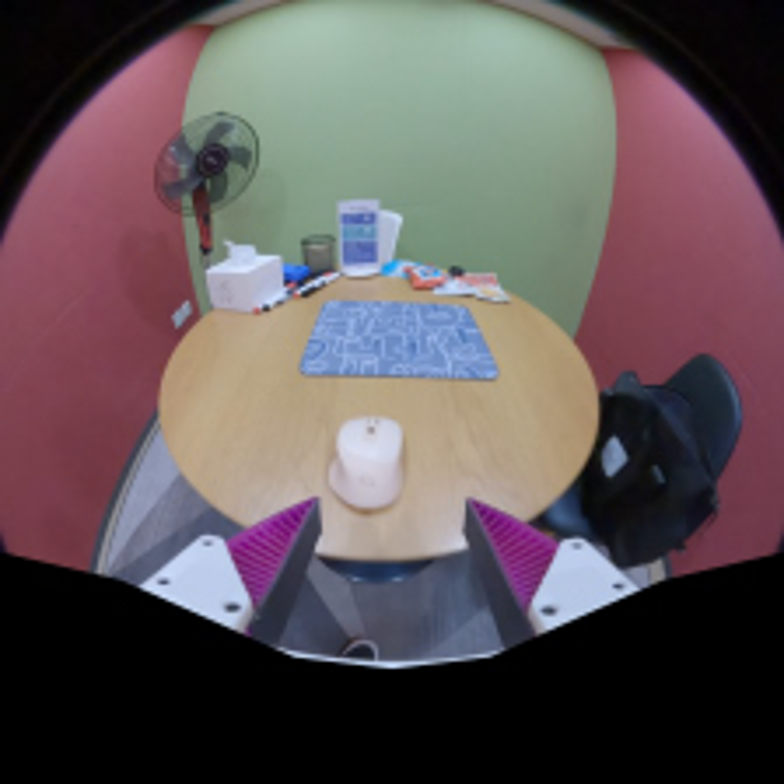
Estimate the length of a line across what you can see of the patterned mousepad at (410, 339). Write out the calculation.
Physical size ~ 29.7 cm
Opposite edges: (309, 339), (481, 339)
Size in the image = 481 - 309 = 172 px
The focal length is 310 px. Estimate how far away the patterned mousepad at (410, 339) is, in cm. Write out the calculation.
Depth = focal length * physical size / size in the image = 310 * 29.7 / 172 = 53.5 cm
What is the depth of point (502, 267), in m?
1.491
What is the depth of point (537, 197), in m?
1.207
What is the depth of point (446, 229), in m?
1.365
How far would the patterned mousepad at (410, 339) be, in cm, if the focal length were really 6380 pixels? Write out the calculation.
Depth = focal length * physical size / size in the image = 6380 * 29.7 / 172 = 1101.7 cm
